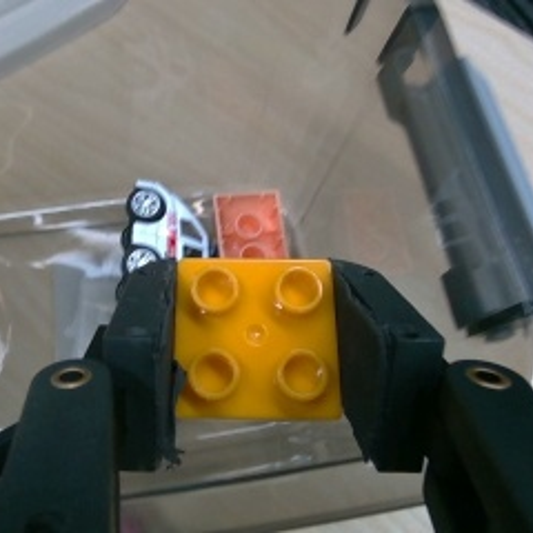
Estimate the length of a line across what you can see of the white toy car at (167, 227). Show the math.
True span ≈ 3.3 cm
Endpoints: (127, 227), (203, 227)
Apparent span = 203 - 127 = 76 px
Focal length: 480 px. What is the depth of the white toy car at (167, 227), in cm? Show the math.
Depth = focal length × true span / apparent span = 480 × 3.3 / 76 = 20.8 cm
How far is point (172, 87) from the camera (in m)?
0.29
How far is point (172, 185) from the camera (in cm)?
26.5
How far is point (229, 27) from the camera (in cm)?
31.2
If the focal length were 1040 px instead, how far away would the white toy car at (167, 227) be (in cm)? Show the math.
Depth = focal length × true span / apparent span = 1040 × 3.3 / 76 = 45.2 cm
